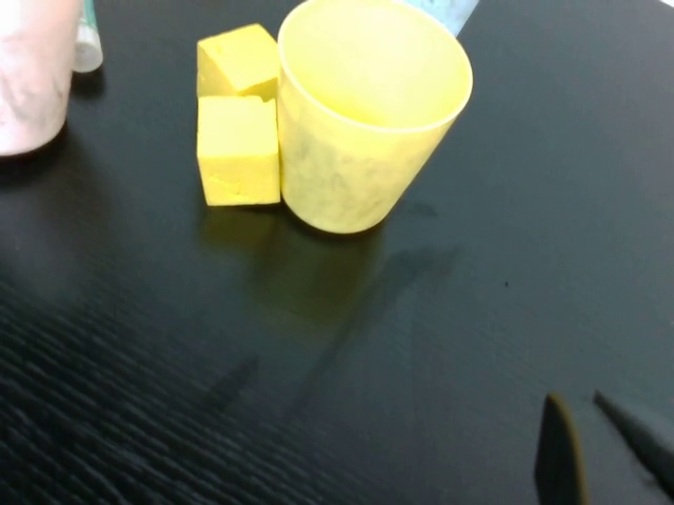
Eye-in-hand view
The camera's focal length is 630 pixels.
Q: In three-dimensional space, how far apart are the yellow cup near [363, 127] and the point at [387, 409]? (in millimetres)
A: 121 millimetres.
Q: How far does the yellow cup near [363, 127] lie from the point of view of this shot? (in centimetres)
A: 24.6 centimetres.
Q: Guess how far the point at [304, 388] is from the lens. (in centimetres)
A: 27.4 centimetres.
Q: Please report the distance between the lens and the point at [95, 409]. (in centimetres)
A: 25.3 centimetres.
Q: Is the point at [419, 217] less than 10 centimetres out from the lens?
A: No.
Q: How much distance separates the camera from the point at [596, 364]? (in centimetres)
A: 31.1 centimetres.
